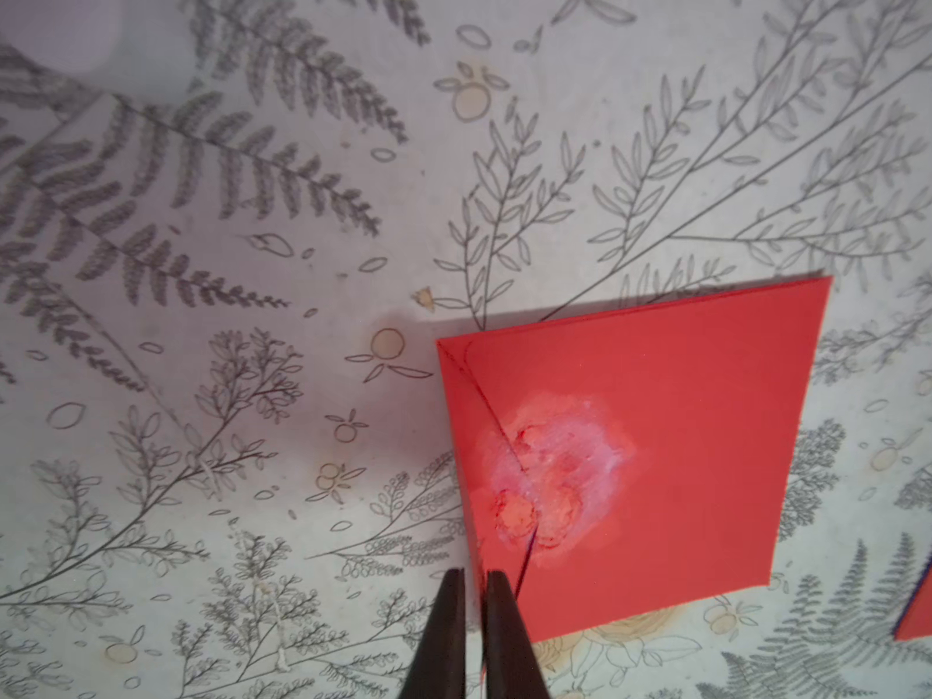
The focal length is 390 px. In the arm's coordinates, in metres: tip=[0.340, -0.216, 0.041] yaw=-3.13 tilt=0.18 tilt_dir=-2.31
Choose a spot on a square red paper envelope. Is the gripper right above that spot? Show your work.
Square red paper envelope: at (626, 418)
Going straight down, the gripper lands at: (477, 513)
Offset right in the picture ≈ 0.044 m
Offset up in the picture ≈ 0.027 m
Picture right, in the arm's axes = (cos(yaw), sin(yaw)) = (cos(-3.13), sin(-3.13)) = (-1.000, -0.012)
Picture up, in the arm's axes = (-sin(yaw), cos(yaw)) = (0.012, -1.000)
Move = offset right · picture right + offset up · picture up = 0.044 · (-1.000, -0.012) + 0.027 · (0.012, -1.000) = (-0.044, -0.028) m
Goal = tip + move = (0.340, -0.216) + (-0.044, -0.028) = (0.296, -0.244) m
Length of the move = √((-0.044)² + (-0.028)²) = 0.052 m
Lined up (within 0.02 m)? 0.052 ≥ 0.02, so no
